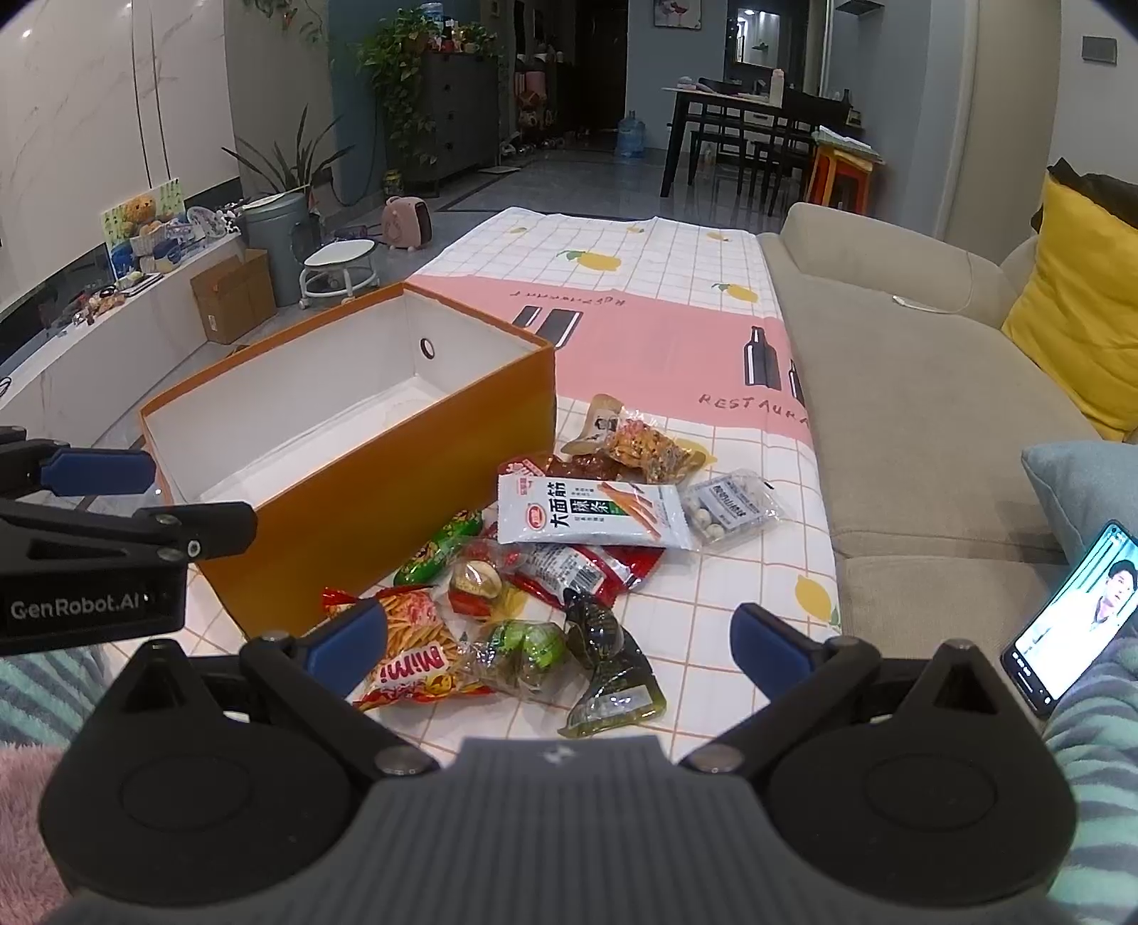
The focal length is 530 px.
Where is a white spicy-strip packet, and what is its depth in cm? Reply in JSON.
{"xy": [589, 515], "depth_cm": 38.1}
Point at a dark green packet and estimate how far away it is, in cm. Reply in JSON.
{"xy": [611, 669], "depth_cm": 30.9}
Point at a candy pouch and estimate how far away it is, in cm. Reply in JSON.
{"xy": [732, 509], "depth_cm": 41.5}
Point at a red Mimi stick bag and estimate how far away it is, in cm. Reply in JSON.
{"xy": [417, 652], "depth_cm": 29.4}
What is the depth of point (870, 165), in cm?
201.9
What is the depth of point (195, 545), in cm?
13.0
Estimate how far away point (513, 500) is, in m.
0.384
